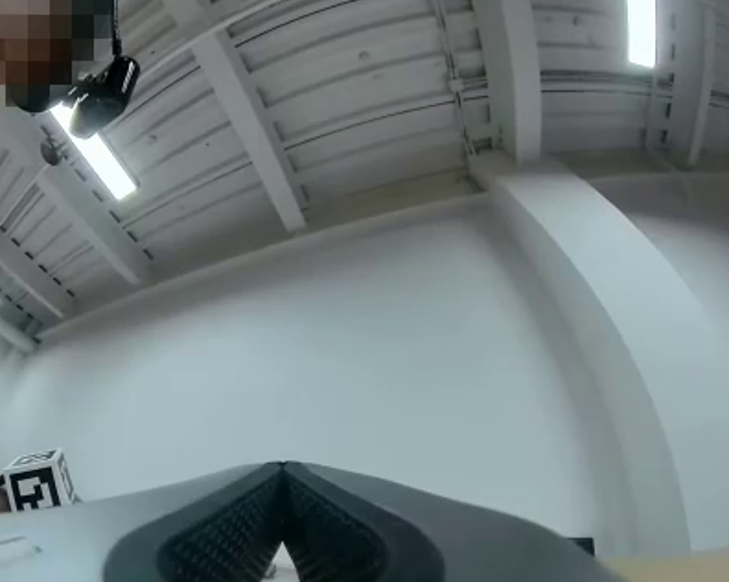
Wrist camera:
(1) If you stretched a string from pixel (161, 284) straight to pixel (100, 468), how long would it be, in meters?
Solution: Approximately 1.60 m.
(2) Does the camera see pixel (367, 525) from a shorter distance than pixel (100, 468)? Yes or no?
Solution: Yes.
(3) Quick one: depth of pixel (161, 284), in meters?
Solution: Approximately 2.04 m.
(4) Distance of pixel (54, 420) from the lens, in meters?
Solution: Approximately 1.36 m.
(5) Is pixel (457, 94) out past 0.9 m from the camera? Yes or no?
Solution: Yes.
(6) Can you estimate how far pixel (367, 525) is from pixel (457, 94), in meters?
Solution: Approximately 2.21 m.
(7) Which of pixel (85, 336) and pixel (481, 409) is at the front, depth-wise?
Solution: Pixel (481, 409).
